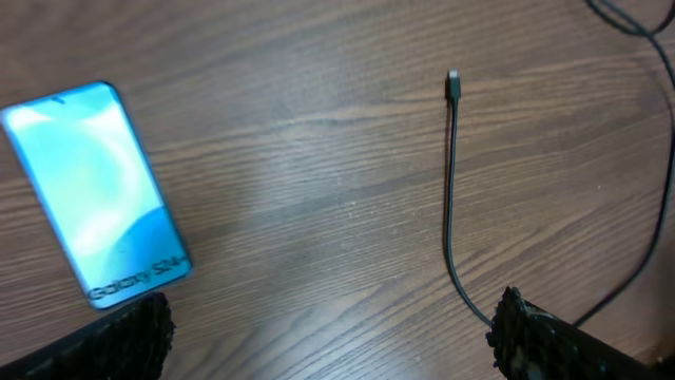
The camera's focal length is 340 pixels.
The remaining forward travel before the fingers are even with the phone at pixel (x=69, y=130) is 16.4 centimetres.
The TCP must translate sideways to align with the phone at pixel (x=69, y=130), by 19.1 centimetres to the left.
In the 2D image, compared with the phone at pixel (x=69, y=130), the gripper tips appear lower.
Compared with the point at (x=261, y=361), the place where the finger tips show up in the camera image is higher.
